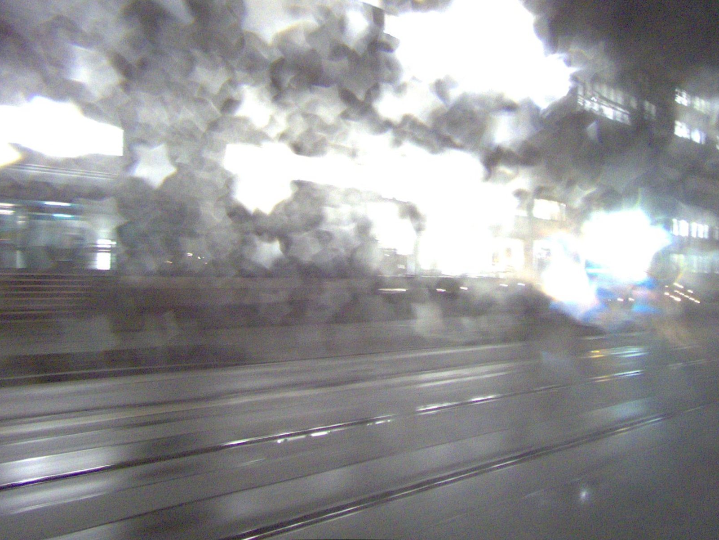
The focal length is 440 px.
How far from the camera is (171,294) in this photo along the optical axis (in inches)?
704

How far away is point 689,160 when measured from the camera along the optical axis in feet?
56.2

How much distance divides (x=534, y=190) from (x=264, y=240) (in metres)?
21.7

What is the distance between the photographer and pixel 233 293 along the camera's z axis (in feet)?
63.2

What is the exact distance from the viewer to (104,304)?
1471cm

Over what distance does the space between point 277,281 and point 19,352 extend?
44.2 feet

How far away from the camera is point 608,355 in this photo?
893 cm

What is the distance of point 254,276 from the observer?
64.9ft

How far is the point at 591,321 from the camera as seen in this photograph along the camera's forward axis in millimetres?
15266

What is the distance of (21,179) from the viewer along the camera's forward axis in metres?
15.1

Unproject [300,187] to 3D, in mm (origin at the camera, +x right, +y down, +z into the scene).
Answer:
(-2796, -3716, 20810)

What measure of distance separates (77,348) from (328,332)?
568cm

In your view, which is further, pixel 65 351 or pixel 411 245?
pixel 411 245

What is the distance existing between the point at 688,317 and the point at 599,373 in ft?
44.2

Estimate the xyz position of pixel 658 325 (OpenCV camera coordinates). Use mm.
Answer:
(10564, 1890, 16017)

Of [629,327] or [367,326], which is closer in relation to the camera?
[367,326]

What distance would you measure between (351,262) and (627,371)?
1609 cm

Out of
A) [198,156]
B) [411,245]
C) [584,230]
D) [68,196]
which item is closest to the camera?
[198,156]

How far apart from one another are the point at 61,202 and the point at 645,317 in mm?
22174

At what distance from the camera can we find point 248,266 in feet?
64.6

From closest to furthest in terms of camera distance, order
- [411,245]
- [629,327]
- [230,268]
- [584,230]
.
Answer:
[629,327], [230,268], [411,245], [584,230]

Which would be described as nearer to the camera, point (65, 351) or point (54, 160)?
point (65, 351)

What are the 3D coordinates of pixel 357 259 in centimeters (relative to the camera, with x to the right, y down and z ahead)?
(-13, -50, 2284)
